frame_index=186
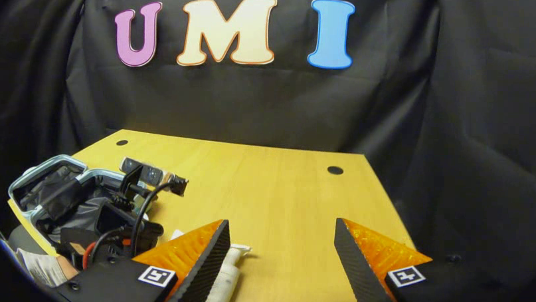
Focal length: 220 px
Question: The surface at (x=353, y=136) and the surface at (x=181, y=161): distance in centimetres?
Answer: It's about 65.9 cm.

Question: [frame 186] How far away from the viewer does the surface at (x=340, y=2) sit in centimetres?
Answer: I'd say 58.2 cm.

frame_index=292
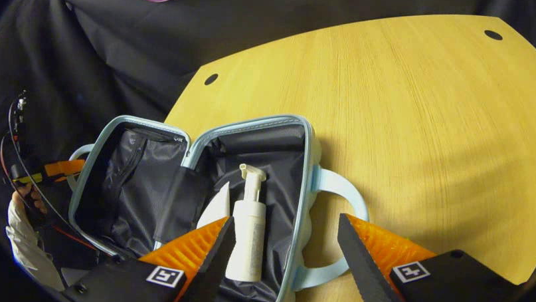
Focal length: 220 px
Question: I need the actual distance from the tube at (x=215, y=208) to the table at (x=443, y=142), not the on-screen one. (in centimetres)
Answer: My estimate is 35.3 cm.

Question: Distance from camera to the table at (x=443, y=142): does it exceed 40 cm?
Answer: No

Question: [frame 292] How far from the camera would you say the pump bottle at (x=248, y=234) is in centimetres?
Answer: 24.2 cm or so.

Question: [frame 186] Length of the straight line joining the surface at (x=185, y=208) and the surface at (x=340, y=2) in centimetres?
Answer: That's roughly 91.4 cm.

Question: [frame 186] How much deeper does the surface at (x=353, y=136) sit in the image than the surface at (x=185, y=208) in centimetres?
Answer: The gap is 36.5 cm.

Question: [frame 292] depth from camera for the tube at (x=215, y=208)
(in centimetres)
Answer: 30.5 cm.

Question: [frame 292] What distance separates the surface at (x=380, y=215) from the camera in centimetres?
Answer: Looks like 22.9 cm.

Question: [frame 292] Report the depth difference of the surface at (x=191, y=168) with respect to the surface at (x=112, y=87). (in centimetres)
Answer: Approximately -37.5 cm.

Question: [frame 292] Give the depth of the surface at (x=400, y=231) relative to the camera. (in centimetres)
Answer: I'd estimate 20.6 cm.

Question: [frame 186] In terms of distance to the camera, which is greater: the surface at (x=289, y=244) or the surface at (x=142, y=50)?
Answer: I'd go with the surface at (x=142, y=50).

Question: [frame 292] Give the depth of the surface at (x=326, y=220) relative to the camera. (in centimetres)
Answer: The depth is 26.2 cm.

